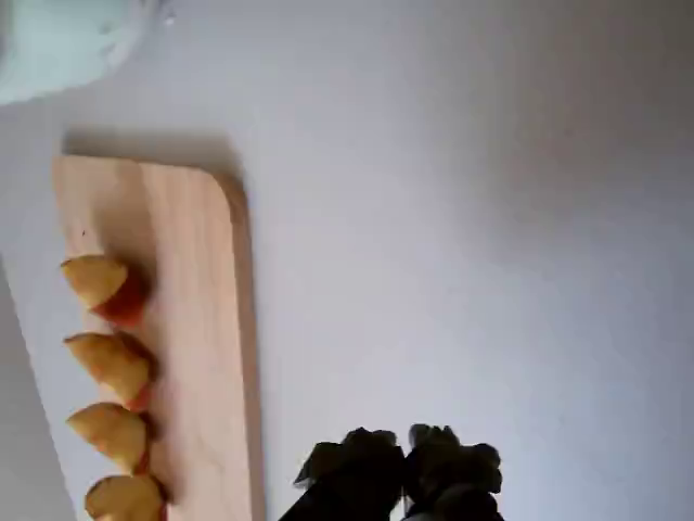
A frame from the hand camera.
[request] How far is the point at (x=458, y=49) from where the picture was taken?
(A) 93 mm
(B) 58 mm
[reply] (A) 93 mm
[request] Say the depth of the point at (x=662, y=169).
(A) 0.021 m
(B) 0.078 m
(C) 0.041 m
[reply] (B) 0.078 m
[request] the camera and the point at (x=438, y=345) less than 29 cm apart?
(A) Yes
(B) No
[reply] (A) Yes
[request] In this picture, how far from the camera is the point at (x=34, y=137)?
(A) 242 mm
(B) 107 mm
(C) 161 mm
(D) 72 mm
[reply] (A) 242 mm
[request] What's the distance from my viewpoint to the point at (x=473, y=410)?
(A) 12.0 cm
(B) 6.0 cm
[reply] (A) 12.0 cm
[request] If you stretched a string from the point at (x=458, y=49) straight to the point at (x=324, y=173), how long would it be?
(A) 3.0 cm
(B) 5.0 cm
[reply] (B) 5.0 cm
